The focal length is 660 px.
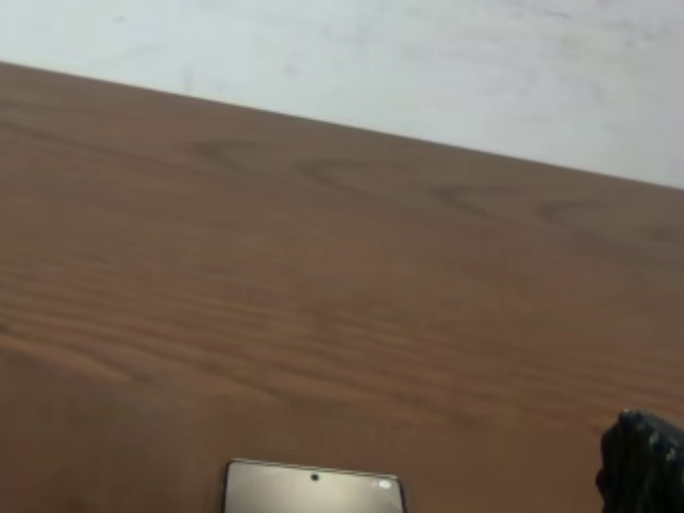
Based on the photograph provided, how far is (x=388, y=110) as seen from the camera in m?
0.622

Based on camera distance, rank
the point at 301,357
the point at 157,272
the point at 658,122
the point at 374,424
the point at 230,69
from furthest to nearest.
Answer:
the point at 658,122
the point at 230,69
the point at 157,272
the point at 301,357
the point at 374,424

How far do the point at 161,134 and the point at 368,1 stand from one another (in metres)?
0.213

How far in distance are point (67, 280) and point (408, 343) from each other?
0.194m

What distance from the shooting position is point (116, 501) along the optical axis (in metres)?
0.261

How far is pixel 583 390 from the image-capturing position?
1.274 feet

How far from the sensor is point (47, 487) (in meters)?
0.257

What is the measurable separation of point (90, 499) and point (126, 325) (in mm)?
102

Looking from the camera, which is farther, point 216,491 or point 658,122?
point 658,122

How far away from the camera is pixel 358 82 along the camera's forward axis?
0.603m

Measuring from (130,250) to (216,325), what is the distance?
0.259ft

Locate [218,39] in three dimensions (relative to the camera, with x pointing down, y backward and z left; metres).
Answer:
(-0.193, -0.568, 0.110)

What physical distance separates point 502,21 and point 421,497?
1.423 feet

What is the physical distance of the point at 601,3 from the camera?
0.578 m

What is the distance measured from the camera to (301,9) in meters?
0.559

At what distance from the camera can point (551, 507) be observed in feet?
1.033

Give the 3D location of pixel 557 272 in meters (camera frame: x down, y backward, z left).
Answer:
(0.011, -0.487, -0.154)

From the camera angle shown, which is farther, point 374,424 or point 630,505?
point 374,424

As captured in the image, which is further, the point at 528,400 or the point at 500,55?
the point at 500,55

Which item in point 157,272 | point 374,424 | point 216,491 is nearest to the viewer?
point 216,491

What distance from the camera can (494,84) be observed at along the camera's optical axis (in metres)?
0.614

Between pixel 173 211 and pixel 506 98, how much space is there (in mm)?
349

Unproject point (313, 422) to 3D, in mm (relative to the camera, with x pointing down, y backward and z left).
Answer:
(79, -320, 14)
